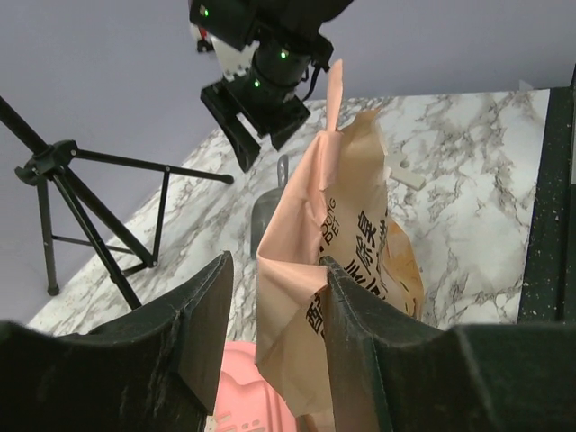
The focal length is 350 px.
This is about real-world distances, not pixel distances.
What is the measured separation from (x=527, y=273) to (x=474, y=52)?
46.2 cm

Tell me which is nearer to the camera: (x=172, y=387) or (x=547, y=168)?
(x=172, y=387)

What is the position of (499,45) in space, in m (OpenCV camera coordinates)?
(0.377, -0.315, 0.627)

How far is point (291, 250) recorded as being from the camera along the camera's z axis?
0.147 meters

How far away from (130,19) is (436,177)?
2.165 feet

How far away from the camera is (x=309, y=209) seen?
0.161m

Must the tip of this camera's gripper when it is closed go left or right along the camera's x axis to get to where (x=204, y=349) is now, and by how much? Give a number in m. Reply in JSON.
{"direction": "left", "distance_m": 0.017}

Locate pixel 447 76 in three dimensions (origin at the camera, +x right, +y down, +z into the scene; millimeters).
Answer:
(317, -291, 705)

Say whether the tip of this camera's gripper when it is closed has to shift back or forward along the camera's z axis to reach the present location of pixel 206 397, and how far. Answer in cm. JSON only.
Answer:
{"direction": "back", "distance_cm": 4.9}

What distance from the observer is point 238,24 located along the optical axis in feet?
1.073

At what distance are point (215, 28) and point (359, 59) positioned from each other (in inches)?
20.26

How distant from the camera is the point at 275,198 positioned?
58.0cm

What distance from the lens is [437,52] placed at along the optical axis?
26.85 inches

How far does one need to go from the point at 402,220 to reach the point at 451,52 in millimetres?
394

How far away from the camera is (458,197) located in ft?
1.626

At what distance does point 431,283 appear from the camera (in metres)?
0.420

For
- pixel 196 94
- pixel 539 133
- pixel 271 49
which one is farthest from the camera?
pixel 196 94

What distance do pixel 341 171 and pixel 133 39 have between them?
68.7 cm

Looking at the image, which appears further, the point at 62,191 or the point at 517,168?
the point at 517,168

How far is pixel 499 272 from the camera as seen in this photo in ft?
1.321

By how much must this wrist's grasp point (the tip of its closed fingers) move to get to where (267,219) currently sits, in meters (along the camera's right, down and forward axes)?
(-0.030, -0.021, 0.424)

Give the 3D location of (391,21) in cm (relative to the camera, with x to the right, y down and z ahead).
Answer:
(19.8, -38.9, 68.2)

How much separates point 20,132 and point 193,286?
0.426 meters

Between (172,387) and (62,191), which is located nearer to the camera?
(172,387)

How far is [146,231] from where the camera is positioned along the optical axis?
69.2 cm

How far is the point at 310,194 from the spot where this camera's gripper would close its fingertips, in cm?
3.8

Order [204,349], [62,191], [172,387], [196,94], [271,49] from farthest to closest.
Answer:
1. [196,94]
2. [62,191]
3. [271,49]
4. [204,349]
5. [172,387]
